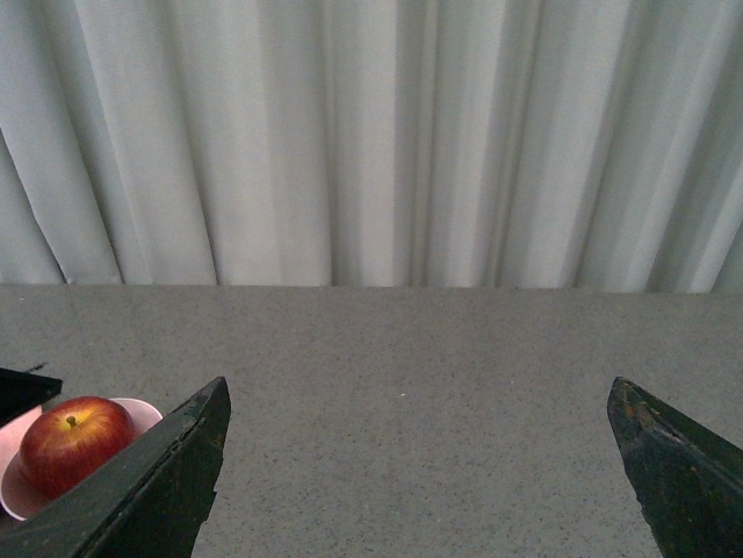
How far are the fingers' ends from the bowl at column 21, row 500?
about 0.403 metres
to point at the apple how must the gripper move in left right and up down
left 0.233 metres; down 0.205 metres
How far must you still advance to be level with the apple?
about 0.168 metres
